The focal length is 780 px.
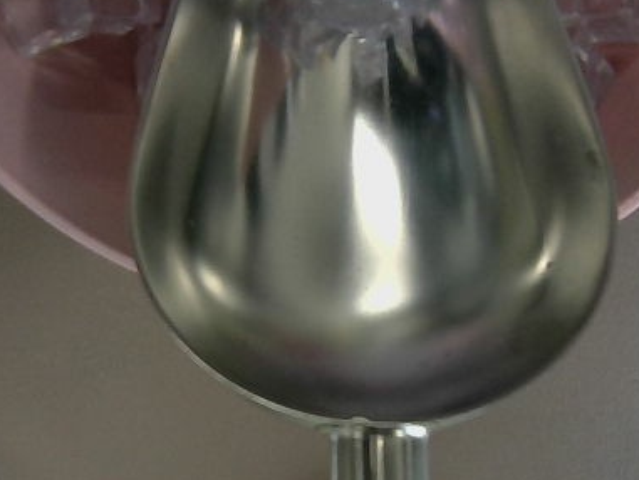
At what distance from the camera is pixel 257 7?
146 mm

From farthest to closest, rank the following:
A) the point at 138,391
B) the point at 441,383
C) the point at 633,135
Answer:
the point at 138,391 → the point at 633,135 → the point at 441,383

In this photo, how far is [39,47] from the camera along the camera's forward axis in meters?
0.214

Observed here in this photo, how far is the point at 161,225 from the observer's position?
14.5cm

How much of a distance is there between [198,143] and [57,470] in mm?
278

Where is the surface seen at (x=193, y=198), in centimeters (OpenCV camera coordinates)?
(-2.3, -0.7, 14.3)

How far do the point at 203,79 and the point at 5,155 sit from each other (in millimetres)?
79

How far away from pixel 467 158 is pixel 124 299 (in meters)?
0.207

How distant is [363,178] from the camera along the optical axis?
0.457 feet

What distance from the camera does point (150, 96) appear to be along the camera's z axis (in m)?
0.152

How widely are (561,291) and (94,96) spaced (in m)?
0.144

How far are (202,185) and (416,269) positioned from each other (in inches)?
1.65

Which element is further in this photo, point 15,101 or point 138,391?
point 138,391

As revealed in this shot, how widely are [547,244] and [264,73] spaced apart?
0.061m

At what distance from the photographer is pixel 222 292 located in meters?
0.140

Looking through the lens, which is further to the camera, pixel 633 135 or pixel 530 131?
pixel 633 135

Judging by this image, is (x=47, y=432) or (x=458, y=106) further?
(x=47, y=432)

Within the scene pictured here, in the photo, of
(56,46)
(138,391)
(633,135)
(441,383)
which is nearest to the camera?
(441,383)

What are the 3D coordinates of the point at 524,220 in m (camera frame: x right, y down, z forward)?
(0.038, -0.003, 0.144)

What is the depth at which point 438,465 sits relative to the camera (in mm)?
353

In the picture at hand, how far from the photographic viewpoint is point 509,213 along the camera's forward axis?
0.144 meters

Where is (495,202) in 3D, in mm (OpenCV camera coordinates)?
(32, -7, 143)

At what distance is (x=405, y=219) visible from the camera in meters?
0.139
